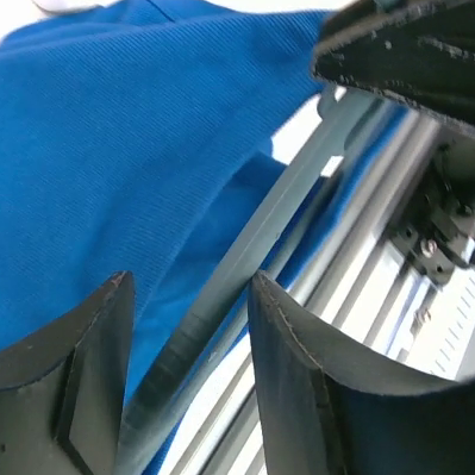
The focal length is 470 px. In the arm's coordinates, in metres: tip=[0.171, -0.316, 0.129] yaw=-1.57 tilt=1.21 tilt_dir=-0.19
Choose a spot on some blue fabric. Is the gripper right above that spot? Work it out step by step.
Blue fabric: at (97, 148)
Going straight down, the gripper lands at: (188, 283)
Offset right in the image: about -0.019 m
Offset up in the image: about 0.067 m
Image right, in the arm's axes = (cos(yaw), sin(yaw)) = (cos(-1.57), sin(-1.57)) = (0.001, -1.000)
Image up, in the arm's axes = (-sin(yaw), cos(yaw)) = (1.000, 0.001)
Move = offset right * image right + offset up * image up = -0.019 * (0.001, -1.000) + 0.067 * (1.000, 0.001) = (0.067, 0.019) m
New position = tip + move = (0.171, -0.316) + (0.067, 0.019) = (0.238, -0.297) m
Length of the move = sqrt(0.067^2 + 0.019^2) = 0.070 m
Lined up (within 0.02 m)? 0.070 >= 0.02, so no
